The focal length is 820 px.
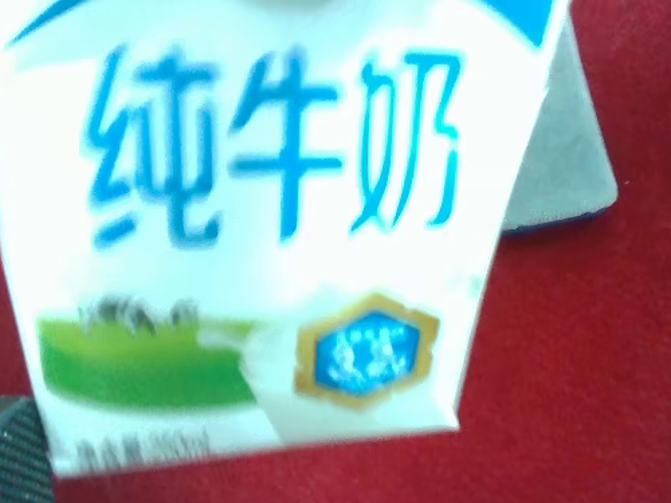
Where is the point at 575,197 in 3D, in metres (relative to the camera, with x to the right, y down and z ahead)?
(0.102, -0.023, 0.345)

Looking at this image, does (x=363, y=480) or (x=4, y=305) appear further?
(x=4, y=305)

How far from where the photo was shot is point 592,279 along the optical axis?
0.360m

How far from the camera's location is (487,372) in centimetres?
35.7

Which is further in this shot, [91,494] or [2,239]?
[2,239]

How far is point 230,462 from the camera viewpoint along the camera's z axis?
36.8 cm

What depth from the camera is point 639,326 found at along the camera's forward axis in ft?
1.153

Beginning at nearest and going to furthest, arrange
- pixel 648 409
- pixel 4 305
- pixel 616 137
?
pixel 648 409 → pixel 616 137 → pixel 4 305

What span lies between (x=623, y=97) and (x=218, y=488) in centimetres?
25.6

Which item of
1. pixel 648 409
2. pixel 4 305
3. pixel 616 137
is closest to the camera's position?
pixel 648 409

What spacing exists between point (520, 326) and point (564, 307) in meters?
0.021

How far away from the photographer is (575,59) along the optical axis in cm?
35.7

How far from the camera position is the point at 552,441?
0.346 metres

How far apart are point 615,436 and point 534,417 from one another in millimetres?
34

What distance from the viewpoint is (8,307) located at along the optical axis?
0.406m

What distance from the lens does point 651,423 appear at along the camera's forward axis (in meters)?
0.342

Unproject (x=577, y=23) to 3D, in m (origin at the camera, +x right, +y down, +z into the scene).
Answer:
(0.115, -0.108, 0.388)

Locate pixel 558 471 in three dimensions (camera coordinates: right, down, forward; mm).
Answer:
(94, 92, 342)

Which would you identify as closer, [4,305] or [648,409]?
[648,409]

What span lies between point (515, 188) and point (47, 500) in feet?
0.872

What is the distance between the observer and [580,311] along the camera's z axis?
0.357 m
